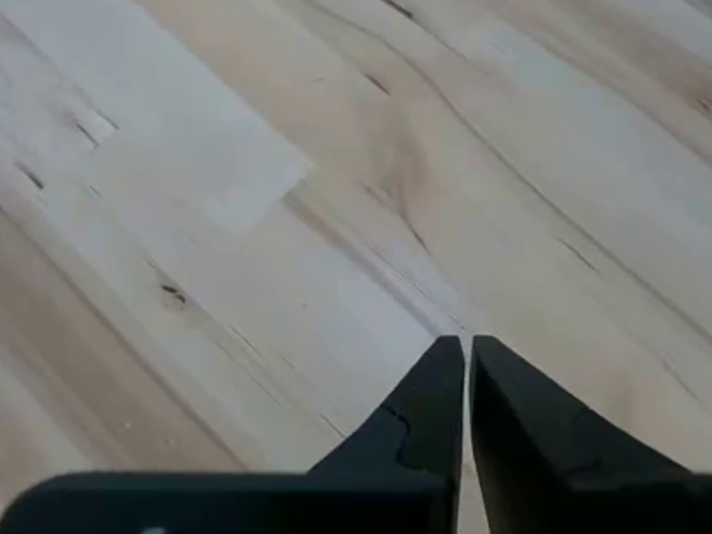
Query: Q: distance between the spot at <56, 224> and the spot at <659, 328> (cm)? Roughly is fine.
Result: about 23 centimetres
Query: How much deeper does the spot at <56, 224> sit in the image than the spot at <215, 456> (cm)? Roughly is fine.
Result: about 3 centimetres
Query: Quick check: how far is the spot at <491, 245> from the spot at <215, 456> (cm)? Roughly is fine.
Result: about 12 centimetres
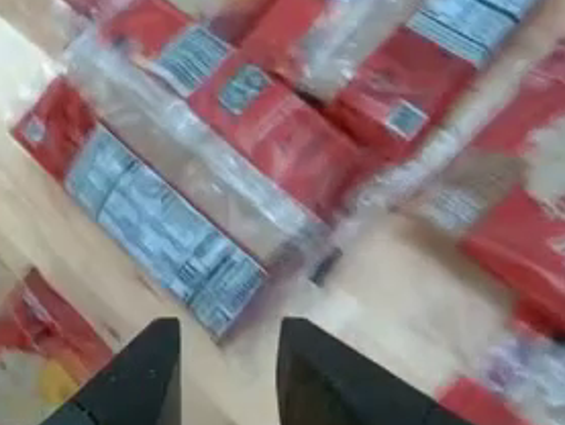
Query: Q: distance between the spot at <147, 82> and the spot at <90, 45> (cm)? Roughly is fine.
Result: about 5 centimetres
Query: How much deeper does the spot at <194, 164> sit in the image than the spot at <290, 356> (cm)? Roughly is fine.
Result: about 19 centimetres
Query: Quick check: how far is the spot at <5, 142> from the spot at <194, 164> (cm)? Roughly is fine.
Result: about 13 centimetres
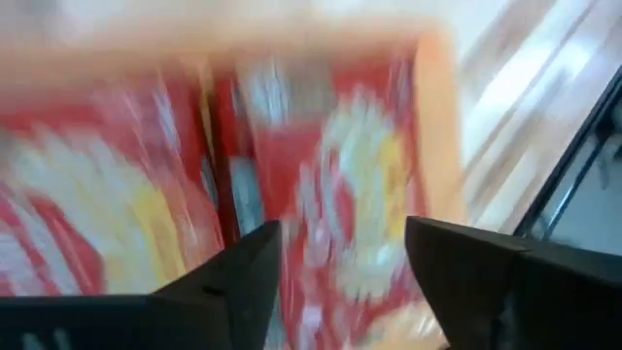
Query: Q: distance between the spot at <215, 298> and the spot at <50, 317> (cm)? Roughly is fine.
Result: about 3 centimetres
Query: Quick check: how far is the spot at <450, 268> from the spot at <413, 258> (cm)? Roughly is fine.
Result: about 2 centimetres
